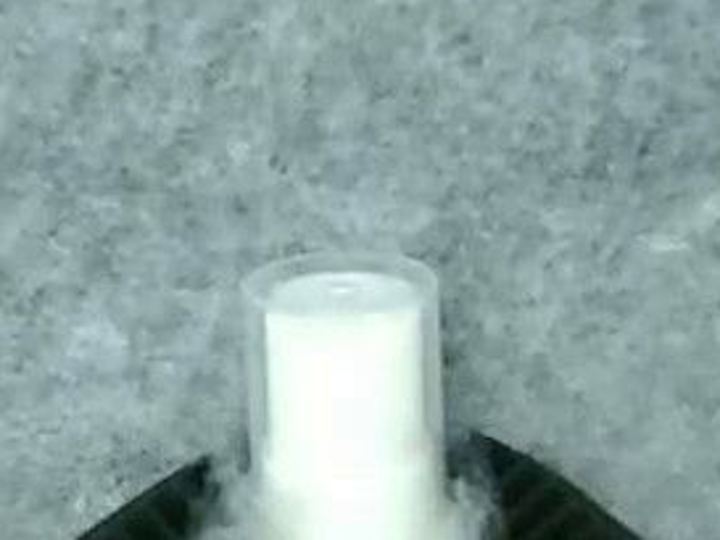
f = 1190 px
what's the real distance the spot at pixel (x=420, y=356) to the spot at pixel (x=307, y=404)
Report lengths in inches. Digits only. 0.4
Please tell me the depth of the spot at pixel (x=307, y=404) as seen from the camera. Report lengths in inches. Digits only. 4.0
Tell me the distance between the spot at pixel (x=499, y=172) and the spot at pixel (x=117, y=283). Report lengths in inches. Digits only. 1.5
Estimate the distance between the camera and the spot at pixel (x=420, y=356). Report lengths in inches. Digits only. 4.1
